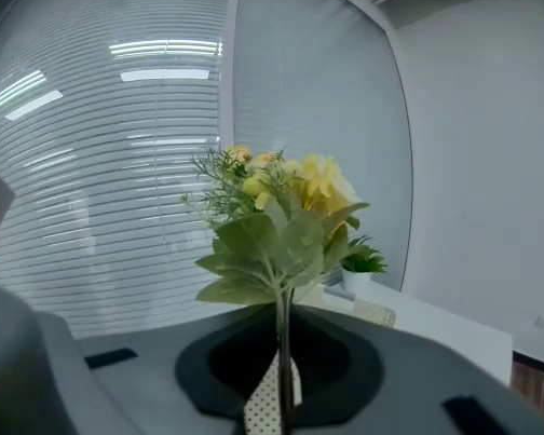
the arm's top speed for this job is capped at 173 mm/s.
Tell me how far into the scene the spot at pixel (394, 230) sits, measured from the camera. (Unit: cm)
I'd say 75.0 cm.
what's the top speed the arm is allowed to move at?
the arm's top speed is 173 mm/s.
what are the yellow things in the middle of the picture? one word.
flowers
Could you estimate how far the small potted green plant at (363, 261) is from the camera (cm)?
I'd say 45.6 cm.
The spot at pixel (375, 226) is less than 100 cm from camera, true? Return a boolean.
True
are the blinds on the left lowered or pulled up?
the blinds are lowered.
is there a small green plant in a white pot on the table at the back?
yes, there's a small green plant in a white pot back there.
